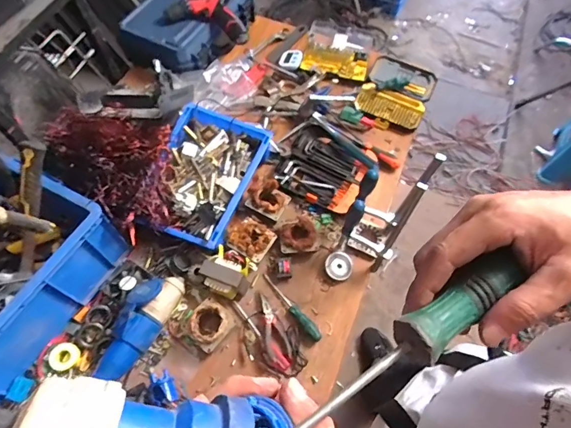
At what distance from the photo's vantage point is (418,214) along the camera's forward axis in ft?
5.938

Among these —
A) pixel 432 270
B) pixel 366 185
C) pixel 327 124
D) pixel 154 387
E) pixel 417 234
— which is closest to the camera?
pixel 432 270

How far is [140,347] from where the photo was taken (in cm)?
74.3

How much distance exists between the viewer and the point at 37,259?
2.736 feet

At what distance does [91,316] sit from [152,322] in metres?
0.144

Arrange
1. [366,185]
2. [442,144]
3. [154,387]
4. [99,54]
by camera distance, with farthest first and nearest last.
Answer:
[442,144] → [99,54] → [366,185] → [154,387]

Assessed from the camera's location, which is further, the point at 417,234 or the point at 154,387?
the point at 417,234

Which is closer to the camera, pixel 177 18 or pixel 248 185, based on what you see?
pixel 248 185

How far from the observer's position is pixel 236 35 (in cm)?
110.0

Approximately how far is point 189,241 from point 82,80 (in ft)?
3.347

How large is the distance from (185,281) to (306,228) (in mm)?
281

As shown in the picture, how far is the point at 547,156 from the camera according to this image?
2.043 metres

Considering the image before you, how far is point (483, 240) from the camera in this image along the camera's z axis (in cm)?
21.6

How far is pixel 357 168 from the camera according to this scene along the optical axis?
0.979 metres

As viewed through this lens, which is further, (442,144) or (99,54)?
(442,144)

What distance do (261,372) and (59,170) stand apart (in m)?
0.554

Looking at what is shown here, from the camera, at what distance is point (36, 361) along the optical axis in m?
0.767

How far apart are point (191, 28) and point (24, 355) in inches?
33.43

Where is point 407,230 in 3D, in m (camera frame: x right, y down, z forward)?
(0.536, 0.071, 1.717)

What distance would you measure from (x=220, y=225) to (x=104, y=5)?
1.545 meters

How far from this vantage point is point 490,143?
6.929ft

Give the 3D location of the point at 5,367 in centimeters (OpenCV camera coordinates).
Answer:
(-48.7, 26.9, 73.3)

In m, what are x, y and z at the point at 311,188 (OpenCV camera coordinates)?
(0.064, -0.061, 0.971)
